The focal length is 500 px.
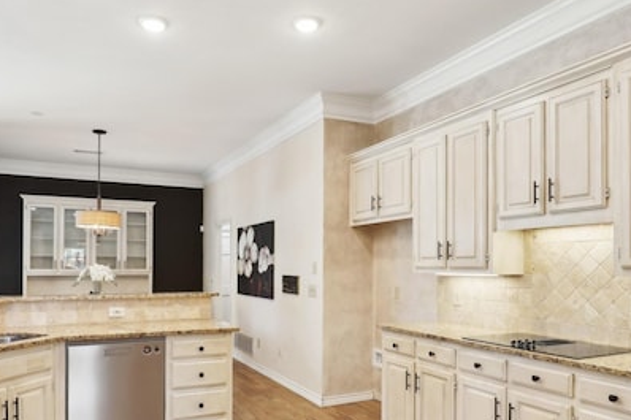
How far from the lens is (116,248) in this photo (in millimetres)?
8010

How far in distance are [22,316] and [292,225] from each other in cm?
277

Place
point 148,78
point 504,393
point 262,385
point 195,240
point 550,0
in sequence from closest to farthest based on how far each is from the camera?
point 504,393, point 550,0, point 148,78, point 262,385, point 195,240

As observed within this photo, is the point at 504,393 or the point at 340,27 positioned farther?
the point at 340,27

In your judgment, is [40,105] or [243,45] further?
[40,105]

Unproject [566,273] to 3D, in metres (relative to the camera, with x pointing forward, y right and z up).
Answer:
(3.14, 1.54, -0.40)

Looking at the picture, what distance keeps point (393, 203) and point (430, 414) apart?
174 cm

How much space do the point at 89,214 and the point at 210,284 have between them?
310cm

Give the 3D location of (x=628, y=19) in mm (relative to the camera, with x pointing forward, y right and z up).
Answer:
(2974, 1720, 1035)

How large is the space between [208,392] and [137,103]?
305cm

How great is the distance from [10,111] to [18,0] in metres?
2.60

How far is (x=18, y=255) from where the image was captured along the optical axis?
744 cm

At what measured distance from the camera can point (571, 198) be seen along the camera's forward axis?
2786mm

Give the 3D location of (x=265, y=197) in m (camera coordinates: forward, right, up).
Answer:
(6.15, -0.62, 0.14)

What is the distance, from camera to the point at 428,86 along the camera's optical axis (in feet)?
14.4

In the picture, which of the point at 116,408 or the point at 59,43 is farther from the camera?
the point at 59,43

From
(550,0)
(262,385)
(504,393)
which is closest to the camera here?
(504,393)

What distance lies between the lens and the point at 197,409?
11.0 ft

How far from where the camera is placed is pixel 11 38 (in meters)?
3.58

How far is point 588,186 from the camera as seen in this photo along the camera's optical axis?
2.70 m

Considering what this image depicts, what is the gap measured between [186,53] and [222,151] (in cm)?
324

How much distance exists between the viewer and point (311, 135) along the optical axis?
510cm

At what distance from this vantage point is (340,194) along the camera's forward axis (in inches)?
192
